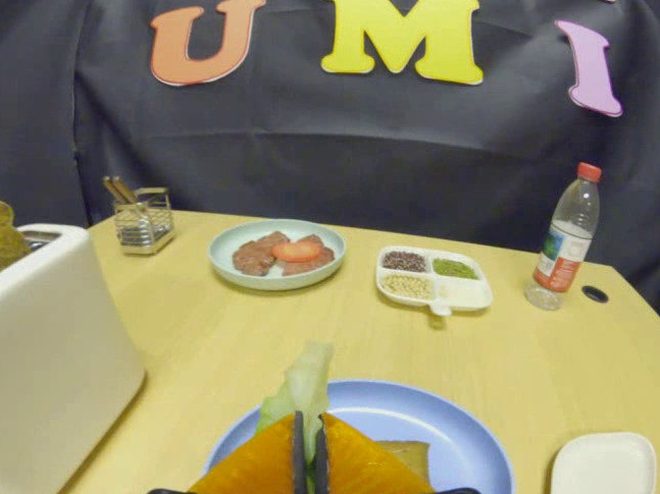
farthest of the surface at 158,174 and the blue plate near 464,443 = surface at 158,174
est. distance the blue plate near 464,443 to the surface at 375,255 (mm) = 383
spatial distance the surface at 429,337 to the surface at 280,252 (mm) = 254
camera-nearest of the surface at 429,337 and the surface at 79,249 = surface at 79,249
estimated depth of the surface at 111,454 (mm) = 154
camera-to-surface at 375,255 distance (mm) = 536
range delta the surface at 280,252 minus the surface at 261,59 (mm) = -157
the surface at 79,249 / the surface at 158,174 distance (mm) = 692
